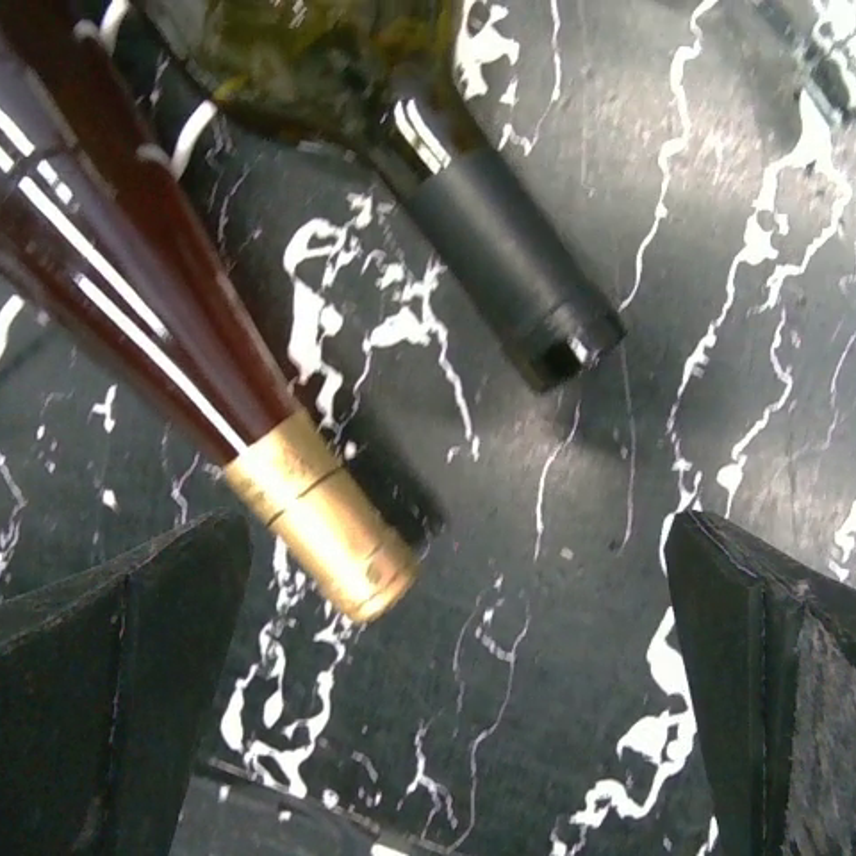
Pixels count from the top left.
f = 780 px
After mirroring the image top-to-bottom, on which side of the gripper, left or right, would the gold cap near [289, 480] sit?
left

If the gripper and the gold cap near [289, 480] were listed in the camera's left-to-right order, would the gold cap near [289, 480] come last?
no

